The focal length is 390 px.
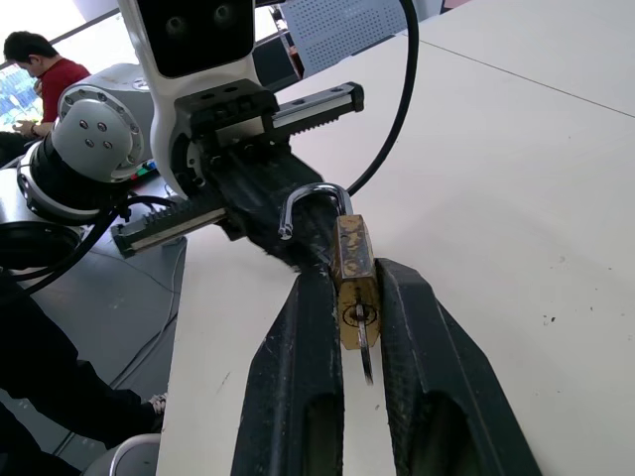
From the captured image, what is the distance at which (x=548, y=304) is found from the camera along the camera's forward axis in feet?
0.665

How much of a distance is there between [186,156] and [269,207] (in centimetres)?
6.1

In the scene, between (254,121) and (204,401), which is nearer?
(254,121)

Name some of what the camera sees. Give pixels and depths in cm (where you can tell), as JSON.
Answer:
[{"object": "brass padlock", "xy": [355, 269], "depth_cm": 9.0}, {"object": "person", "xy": [41, 59]}, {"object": "small key", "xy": [363, 348], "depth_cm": 9.4}, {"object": "silver shackle", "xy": [316, 193], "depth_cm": 11.7}]

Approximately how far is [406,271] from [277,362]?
38 mm

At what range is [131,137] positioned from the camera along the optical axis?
23.7cm

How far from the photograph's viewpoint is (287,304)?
7.7 cm

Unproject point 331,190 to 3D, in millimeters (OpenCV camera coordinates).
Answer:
(5, -13, 114)

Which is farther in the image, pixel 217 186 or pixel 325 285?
pixel 217 186

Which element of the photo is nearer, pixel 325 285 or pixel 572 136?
pixel 325 285

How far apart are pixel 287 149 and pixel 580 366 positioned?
16.6 centimetres

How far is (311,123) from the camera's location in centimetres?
17.4

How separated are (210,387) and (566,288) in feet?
0.719

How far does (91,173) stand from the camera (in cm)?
25.0

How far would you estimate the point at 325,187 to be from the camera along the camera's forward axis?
115 millimetres

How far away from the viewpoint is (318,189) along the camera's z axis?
115 millimetres

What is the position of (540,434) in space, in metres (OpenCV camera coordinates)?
(0.096, 0.085, 0.164)

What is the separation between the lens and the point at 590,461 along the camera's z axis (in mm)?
152
